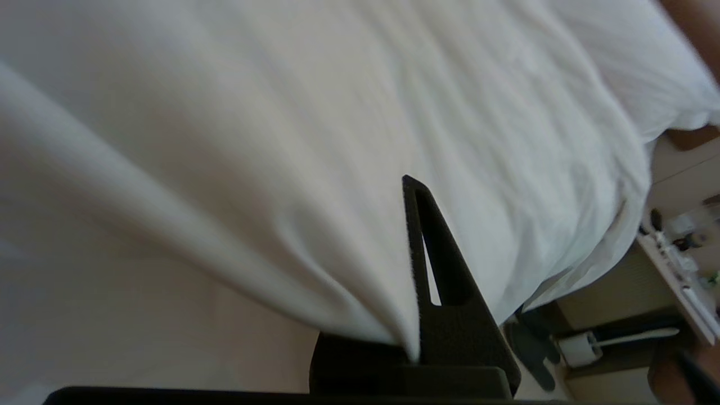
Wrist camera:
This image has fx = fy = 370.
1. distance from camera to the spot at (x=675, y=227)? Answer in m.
1.471 metres.
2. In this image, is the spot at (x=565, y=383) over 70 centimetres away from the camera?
Yes.
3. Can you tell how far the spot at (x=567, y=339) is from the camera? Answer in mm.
1734 millimetres.
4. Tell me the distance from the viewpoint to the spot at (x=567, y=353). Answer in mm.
1746 millimetres.
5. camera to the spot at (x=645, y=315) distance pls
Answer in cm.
151.1 centimetres.
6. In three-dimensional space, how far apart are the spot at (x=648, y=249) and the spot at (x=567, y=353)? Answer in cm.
67.8 centimetres.
